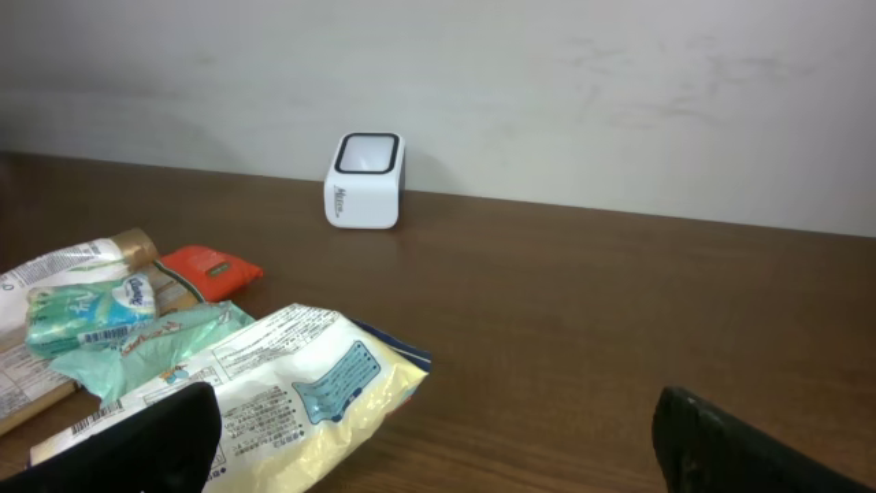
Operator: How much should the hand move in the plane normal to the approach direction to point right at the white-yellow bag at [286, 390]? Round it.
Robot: 9cm to the left and 12cm down
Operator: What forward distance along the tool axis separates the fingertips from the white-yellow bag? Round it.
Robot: ~14cm
